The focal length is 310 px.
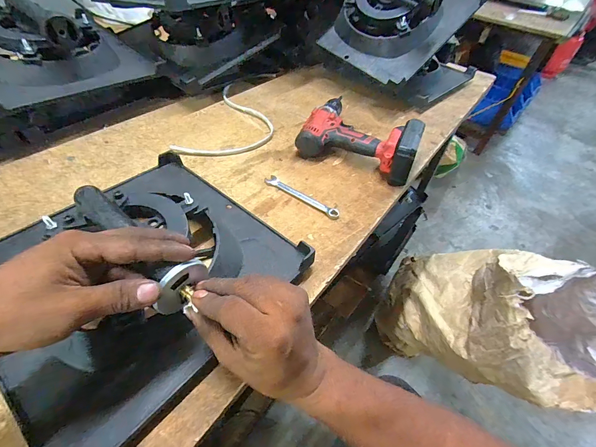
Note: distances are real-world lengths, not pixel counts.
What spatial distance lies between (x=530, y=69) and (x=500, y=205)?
33.92 inches

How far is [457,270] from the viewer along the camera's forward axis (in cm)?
97.9

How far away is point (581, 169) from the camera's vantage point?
2.093m

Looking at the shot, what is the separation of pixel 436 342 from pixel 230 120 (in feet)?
2.602

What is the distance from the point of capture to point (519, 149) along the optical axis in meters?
2.347

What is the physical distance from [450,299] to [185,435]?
85.2 cm

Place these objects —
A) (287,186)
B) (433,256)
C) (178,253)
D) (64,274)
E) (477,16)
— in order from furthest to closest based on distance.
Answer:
(477,16) → (433,256) → (287,186) → (178,253) → (64,274)

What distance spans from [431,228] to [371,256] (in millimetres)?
689

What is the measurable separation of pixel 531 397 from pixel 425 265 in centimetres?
48.3

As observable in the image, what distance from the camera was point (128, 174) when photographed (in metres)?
0.490

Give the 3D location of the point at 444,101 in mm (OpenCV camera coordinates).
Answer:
(359, -300, 749)

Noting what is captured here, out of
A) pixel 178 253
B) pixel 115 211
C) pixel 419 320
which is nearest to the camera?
pixel 178 253

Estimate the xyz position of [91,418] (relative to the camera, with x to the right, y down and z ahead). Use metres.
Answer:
(-0.173, 0.163, 0.255)

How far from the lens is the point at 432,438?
0.256 m

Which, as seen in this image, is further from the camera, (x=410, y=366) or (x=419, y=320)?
(x=410, y=366)

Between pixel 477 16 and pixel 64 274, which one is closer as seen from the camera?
pixel 64 274

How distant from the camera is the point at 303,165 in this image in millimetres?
536

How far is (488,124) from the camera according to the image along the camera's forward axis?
1.959 m

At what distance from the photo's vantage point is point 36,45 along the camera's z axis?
0.482m

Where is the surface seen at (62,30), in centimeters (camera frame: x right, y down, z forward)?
(-36.1, -29.6, 46.9)

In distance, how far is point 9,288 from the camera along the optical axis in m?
0.185

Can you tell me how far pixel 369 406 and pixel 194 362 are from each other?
0.529 feet
